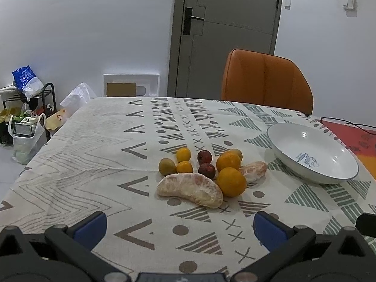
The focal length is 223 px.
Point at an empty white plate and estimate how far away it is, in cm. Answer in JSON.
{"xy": [313, 153], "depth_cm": 42.3}
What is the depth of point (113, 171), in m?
0.321
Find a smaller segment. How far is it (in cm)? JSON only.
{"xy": [254, 171], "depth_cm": 32.6}
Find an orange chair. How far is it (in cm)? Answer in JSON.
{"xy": [266, 82], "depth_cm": 89.9}
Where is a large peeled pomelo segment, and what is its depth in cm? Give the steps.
Position in the image: (191, 189)
Endpoints: (160, 180), (222, 195)
Apparent span = sqrt((222 - 160)^2 + (195 - 180)^2) = 64 px
Actual span ≈ 8.4 cm
Distance = focal length * actual span / apparent span = 223 * 8.4 / 64 = 29.3 cm
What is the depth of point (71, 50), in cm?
149.8
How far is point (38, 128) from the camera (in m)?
1.380
